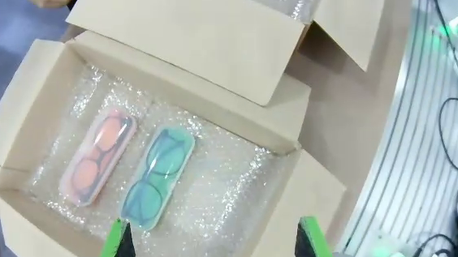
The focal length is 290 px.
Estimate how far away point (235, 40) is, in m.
0.391
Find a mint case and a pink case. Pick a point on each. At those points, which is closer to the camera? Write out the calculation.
Mint case: at (157, 176), depth ≈ 40.7 cm
Pink case: at (98, 154), depth ≈ 45.1 cm
Compare the depths: 40.7 < 45.1
Closer: mint case
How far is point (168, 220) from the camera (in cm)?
42.1
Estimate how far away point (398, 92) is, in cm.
59.1
